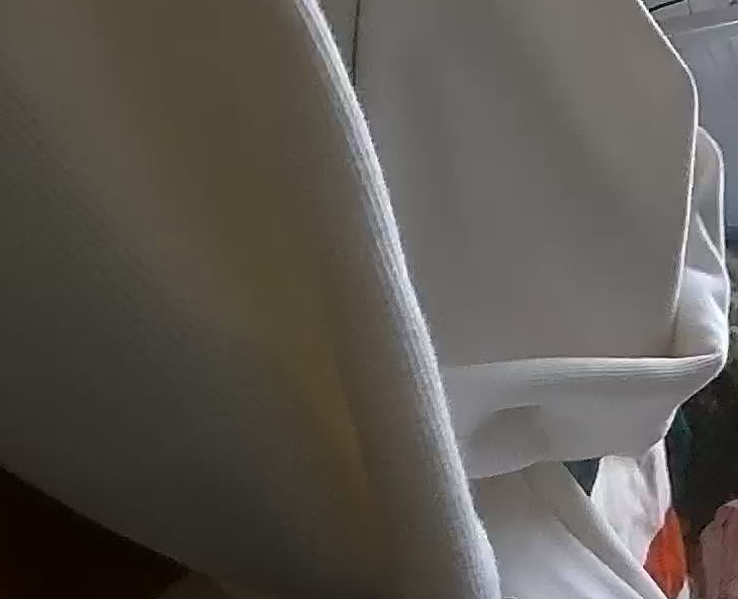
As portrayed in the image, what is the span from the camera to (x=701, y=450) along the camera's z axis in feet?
4.254

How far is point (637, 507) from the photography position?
0.569 m

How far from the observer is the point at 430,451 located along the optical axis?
0.094 meters

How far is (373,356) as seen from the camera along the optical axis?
0.299 ft

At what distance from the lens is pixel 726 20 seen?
4.232 feet
